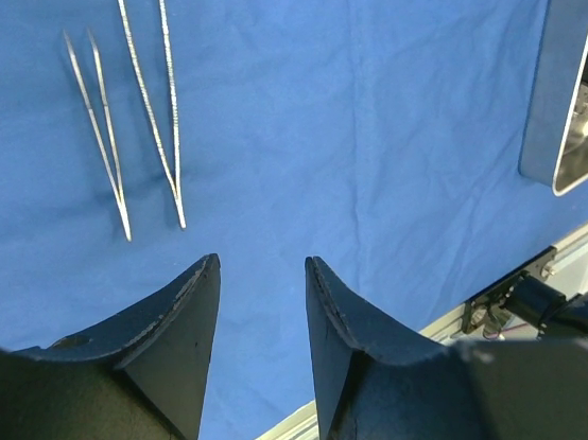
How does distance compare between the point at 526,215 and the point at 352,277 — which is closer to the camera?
the point at 352,277

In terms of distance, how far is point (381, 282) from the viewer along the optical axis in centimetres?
43.3

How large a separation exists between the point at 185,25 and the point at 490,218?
0.416 meters

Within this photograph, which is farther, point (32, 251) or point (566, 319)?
point (566, 319)

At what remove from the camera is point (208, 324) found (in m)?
0.124

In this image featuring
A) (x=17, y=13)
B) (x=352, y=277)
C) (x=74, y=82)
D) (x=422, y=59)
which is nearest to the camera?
(x=17, y=13)

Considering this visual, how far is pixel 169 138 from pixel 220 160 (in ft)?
0.125

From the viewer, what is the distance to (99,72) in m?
0.210

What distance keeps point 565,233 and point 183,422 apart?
0.712 m

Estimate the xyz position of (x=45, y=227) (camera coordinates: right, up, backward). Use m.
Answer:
(-0.139, -0.004, -0.227)

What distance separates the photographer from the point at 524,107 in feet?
1.448

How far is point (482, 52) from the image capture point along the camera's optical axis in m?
0.368

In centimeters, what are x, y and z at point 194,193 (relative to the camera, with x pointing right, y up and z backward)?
(-6.5, 1.7, -27.0)

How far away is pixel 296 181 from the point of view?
31.4cm

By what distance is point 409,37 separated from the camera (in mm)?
315

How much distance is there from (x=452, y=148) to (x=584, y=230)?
1.481 ft

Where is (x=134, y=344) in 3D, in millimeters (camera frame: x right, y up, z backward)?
(-28, -21, -71)

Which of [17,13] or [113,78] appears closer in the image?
[17,13]

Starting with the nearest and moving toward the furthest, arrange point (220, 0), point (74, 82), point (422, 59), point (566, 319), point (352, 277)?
point (74, 82) < point (220, 0) < point (422, 59) < point (352, 277) < point (566, 319)

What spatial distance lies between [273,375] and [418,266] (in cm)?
19.3

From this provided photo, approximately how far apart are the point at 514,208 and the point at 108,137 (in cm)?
47.7

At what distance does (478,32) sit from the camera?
0.354 metres

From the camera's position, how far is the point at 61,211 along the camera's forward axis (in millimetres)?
228
